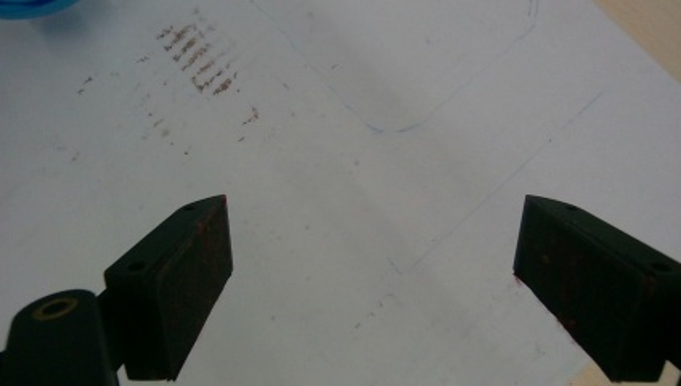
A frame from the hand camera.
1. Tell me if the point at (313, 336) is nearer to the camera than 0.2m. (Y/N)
N
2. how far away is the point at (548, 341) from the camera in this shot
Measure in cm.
25.8cm
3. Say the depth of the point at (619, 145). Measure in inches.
11.2in
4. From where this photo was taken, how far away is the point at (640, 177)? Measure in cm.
27.8cm
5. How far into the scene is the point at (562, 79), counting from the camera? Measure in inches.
11.6in
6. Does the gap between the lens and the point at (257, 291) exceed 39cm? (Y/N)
N
